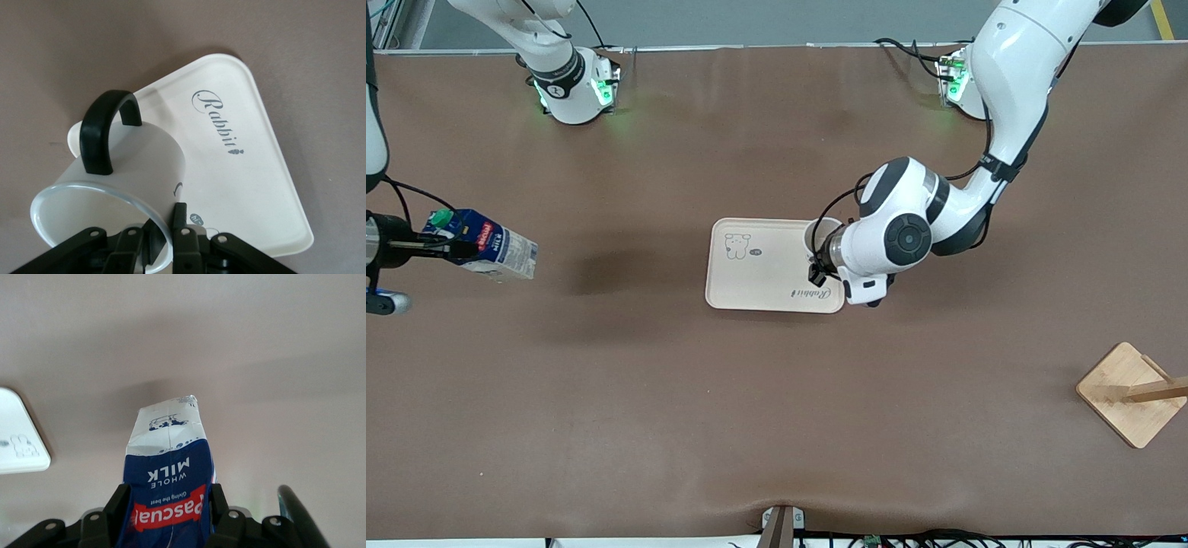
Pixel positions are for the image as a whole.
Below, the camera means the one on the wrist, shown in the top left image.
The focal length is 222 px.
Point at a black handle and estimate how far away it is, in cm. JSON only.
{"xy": [102, 133], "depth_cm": 11.5}
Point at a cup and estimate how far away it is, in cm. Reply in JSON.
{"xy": [138, 165], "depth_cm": 13.9}
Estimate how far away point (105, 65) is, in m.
0.218
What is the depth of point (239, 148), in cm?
24.7
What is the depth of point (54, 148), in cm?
28.2
